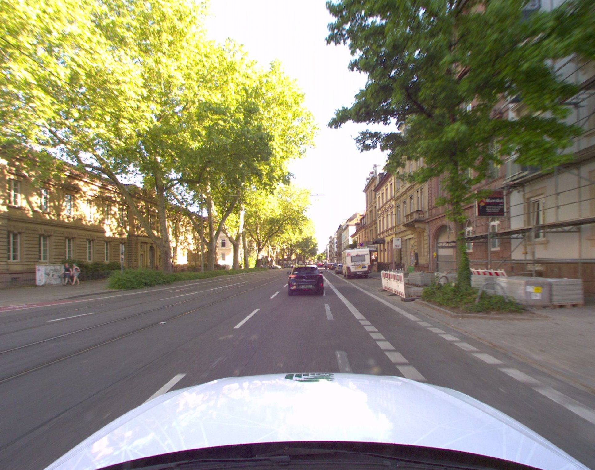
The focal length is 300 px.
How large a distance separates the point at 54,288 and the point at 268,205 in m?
32.9

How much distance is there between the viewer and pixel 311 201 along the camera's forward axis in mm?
59943

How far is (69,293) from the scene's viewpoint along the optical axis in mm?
17869

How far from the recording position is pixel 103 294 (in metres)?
17.4

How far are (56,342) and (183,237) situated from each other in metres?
48.5

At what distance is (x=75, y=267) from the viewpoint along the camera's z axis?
23083 millimetres

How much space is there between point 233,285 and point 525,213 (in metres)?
17.6

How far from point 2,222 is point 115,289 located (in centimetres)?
1181

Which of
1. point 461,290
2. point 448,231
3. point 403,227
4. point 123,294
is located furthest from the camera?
point 403,227

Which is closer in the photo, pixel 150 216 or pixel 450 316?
pixel 450 316

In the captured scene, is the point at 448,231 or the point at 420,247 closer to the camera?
the point at 448,231

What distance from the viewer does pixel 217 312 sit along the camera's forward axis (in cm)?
934

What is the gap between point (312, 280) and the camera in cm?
1330

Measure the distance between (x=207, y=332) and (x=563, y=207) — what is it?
1298 centimetres

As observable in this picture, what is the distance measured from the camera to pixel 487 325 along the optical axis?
6.67 meters

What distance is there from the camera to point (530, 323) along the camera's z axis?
255 inches

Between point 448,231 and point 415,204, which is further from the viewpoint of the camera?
point 415,204

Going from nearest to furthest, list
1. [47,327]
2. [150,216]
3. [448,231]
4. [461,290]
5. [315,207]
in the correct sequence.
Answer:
[47,327] → [461,290] → [448,231] → [150,216] → [315,207]

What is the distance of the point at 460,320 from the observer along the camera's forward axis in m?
7.47

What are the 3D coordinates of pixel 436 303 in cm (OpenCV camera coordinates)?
(460, 225, 954)

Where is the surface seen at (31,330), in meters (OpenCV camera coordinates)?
(-6.47, 2.32, 7.28)

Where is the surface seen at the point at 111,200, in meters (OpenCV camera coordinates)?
(-21.15, -3.74, 35.00)

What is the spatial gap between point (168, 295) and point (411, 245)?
2315 cm
